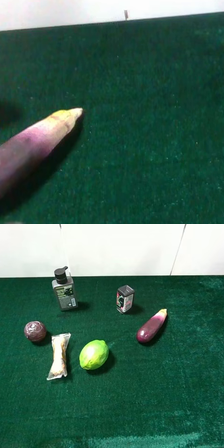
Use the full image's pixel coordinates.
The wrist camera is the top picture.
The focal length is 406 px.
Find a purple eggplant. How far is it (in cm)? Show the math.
Pixel: (15, 161)
Edges: (9, 139), (33, 171)
Size in the image = √((33 - 9)² + (171 - 139)²) = 40 px
Physical size ≈ 4.4 cm
Distance from the camera = focal length × physical size / size in the image = 406 × 4.4 / 40 = 44.7 cm
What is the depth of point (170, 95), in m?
0.550
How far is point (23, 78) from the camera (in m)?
0.588
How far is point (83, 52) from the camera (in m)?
0.622
